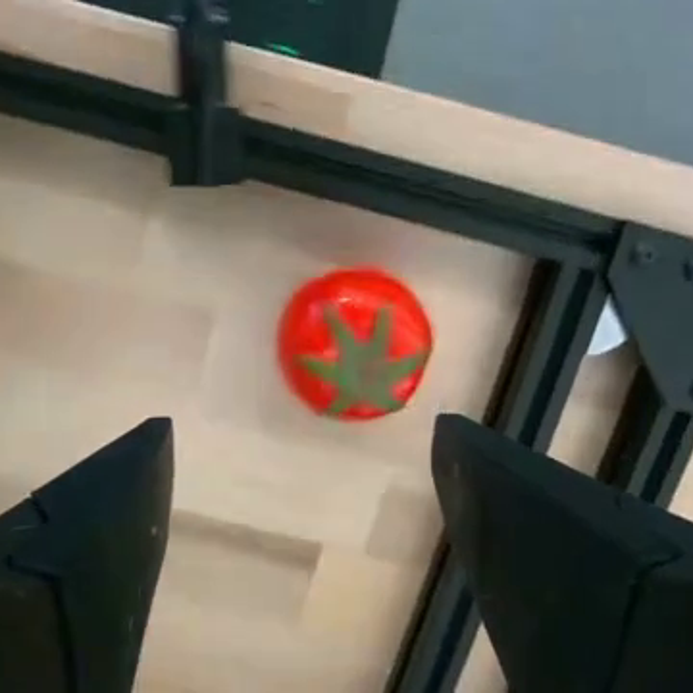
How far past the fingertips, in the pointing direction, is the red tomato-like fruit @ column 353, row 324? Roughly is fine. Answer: Roughly 10 centimeters
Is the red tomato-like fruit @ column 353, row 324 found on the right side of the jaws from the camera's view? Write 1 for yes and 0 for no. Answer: 1
